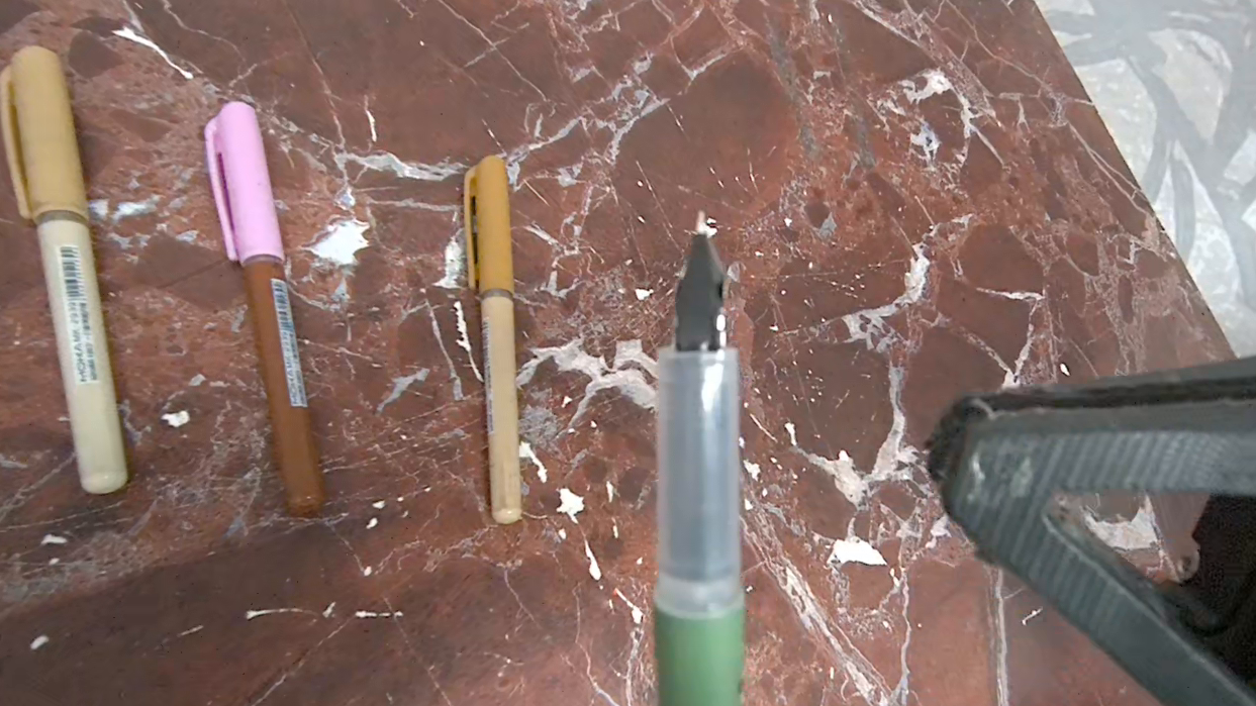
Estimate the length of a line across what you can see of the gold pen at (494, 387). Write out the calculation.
Real span ≈ 13.7 cm
Edges: (484, 160), (500, 522)
Apparent span = √((500 - 484)² + (522 - 160)²) = 362 px
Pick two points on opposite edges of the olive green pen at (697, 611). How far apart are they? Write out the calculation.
Real span ≈ 1.1 cm
Edges: (655, 611), (744, 611)
Apparent span = 744 - 655 = 89 px
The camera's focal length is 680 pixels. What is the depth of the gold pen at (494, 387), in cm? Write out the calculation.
Distance = focal length · real span / apparent span = 680 · 13.7 / 362 = 25.7 cm
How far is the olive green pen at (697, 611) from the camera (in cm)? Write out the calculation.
Distance = focal length · real span / apparent span = 680 · 1.1 / 89 = 8.4 cm
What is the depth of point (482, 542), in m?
0.241
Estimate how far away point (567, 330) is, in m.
0.282
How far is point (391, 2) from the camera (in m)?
0.298
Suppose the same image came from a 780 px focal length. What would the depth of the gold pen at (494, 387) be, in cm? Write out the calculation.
Distance = focal length · real span / apparent span = 780 · 13.7 / 362 = 29.5 cm
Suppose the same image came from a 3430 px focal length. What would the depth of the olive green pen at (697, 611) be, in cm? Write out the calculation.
Distance = focal length · real span / apparent span = 3430 · 1.1 / 89 = 42.4 cm
